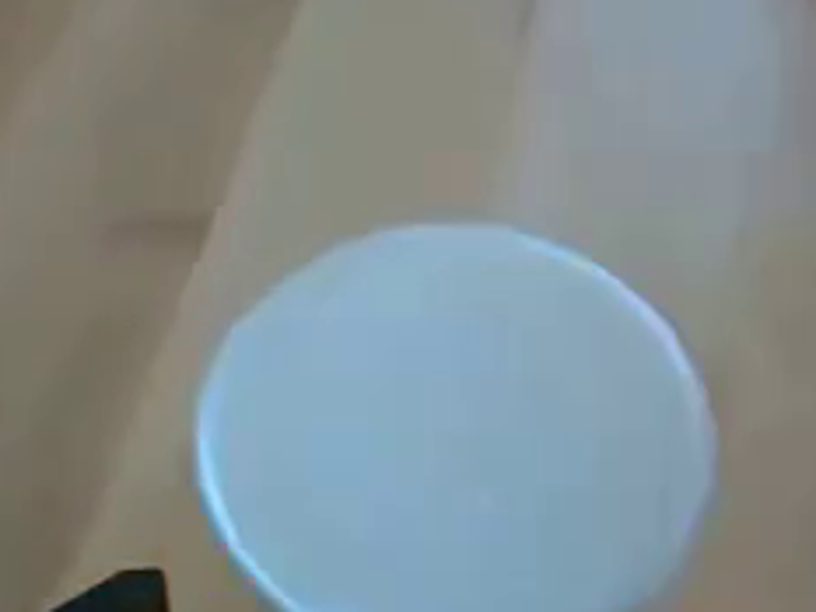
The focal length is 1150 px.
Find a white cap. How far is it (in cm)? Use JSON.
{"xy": [450, 403], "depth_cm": 10.3}
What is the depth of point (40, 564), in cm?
16.6
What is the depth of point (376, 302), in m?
0.108
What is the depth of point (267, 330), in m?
0.107
